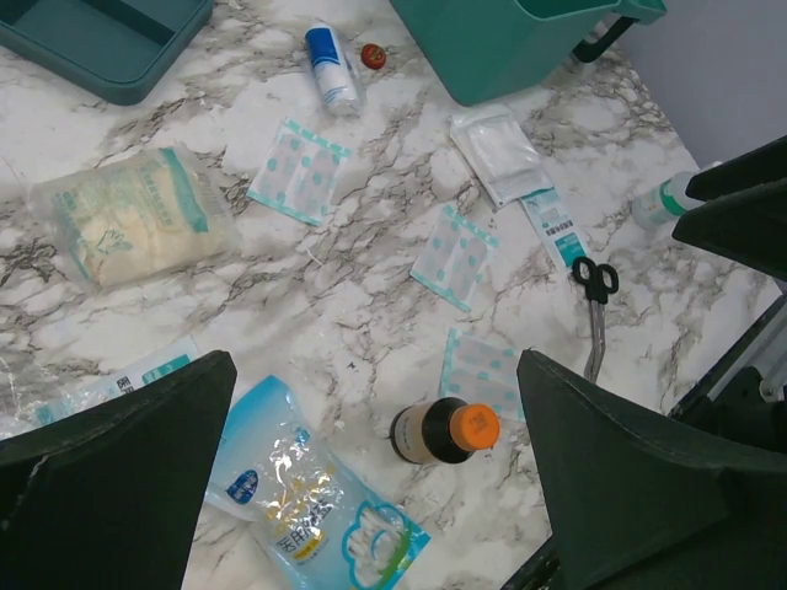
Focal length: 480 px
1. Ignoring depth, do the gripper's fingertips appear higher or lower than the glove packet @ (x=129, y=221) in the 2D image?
In the 2D image, the gripper's fingertips appear lower than the glove packet @ (x=129, y=221).
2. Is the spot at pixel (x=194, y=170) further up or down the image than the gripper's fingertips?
The spot at pixel (x=194, y=170) is further up in the image.
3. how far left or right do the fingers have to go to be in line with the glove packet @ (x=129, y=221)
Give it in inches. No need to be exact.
I'd say 7 inches to the left.
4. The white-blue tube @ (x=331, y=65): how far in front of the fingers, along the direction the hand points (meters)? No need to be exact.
About 0.36 meters, forward only.
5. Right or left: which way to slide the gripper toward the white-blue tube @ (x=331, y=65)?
Left, no doubt.
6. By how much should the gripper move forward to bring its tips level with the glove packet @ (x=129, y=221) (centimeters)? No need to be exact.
Still 18 centimeters.
